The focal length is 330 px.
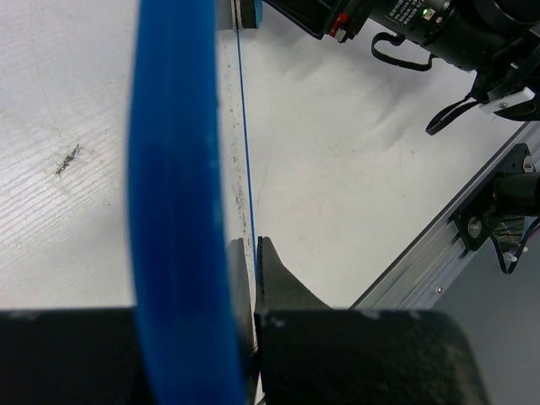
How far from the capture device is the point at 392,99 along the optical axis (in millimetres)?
402

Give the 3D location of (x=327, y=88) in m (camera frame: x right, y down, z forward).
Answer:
(0.065, -0.128, 0.360)

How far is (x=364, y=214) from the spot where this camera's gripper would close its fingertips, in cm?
26.5

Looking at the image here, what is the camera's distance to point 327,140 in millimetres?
361

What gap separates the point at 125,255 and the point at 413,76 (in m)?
0.391

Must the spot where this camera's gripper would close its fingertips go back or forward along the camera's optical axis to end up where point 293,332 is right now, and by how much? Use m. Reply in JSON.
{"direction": "back", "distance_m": 0.118}

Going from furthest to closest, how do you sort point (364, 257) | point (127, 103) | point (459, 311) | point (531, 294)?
point (531, 294) → point (459, 311) → point (364, 257) → point (127, 103)

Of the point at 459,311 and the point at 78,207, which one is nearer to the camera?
the point at 78,207

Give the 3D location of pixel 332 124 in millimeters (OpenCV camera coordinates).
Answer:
(70, -89, 363)

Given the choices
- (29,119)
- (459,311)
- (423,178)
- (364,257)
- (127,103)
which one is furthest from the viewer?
(459,311)

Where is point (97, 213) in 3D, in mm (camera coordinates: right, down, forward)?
(-138, 6, 266)

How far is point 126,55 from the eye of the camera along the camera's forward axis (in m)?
0.272

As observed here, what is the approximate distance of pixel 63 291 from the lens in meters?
0.257

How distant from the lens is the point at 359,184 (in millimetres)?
382

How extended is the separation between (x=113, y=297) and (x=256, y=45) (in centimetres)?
26.5

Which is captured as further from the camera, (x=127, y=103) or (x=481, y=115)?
(x=481, y=115)

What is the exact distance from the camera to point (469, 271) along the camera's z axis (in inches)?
18.81

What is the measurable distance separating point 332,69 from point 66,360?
381 mm

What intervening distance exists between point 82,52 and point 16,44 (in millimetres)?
42

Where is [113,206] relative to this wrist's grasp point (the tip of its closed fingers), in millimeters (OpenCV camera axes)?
(-122, -17, 122)

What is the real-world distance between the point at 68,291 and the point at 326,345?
28.5cm

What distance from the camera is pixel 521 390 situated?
542 millimetres

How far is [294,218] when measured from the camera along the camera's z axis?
0.346 m

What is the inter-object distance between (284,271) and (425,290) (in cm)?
40.5

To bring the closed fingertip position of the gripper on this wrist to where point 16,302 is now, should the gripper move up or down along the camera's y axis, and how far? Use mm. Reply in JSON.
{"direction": "down", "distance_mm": 55}

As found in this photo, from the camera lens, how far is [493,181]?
478 millimetres

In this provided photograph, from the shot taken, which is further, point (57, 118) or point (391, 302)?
point (391, 302)
